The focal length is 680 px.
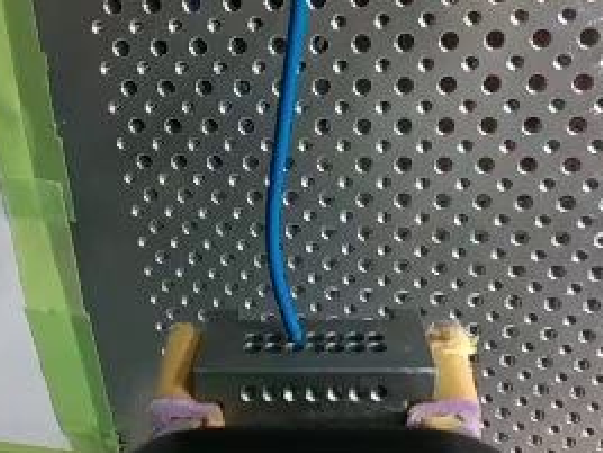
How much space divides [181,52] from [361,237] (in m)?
0.132

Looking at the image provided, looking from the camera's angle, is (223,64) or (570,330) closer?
(223,64)

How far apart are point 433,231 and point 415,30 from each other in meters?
0.104

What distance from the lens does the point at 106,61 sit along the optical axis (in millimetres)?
338

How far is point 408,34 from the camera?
31.4 cm

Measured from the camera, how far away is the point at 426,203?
351 mm

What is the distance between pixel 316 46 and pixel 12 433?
352mm

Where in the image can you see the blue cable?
(282, 188)

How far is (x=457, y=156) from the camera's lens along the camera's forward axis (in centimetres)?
33.6

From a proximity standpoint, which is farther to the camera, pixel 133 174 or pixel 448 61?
pixel 133 174

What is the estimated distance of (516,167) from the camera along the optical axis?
33.3 cm

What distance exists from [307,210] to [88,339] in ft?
0.574

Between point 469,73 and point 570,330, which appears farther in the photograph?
point 570,330

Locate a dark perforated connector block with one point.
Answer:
(307, 375)

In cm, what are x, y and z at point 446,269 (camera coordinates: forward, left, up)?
(36.8, -7.9, -2.3)

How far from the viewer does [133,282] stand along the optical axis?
0.408 metres

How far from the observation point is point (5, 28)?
1.108ft

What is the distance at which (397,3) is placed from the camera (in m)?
0.303

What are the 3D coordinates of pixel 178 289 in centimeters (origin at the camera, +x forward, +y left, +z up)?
(40.4, 7.3, -3.8)
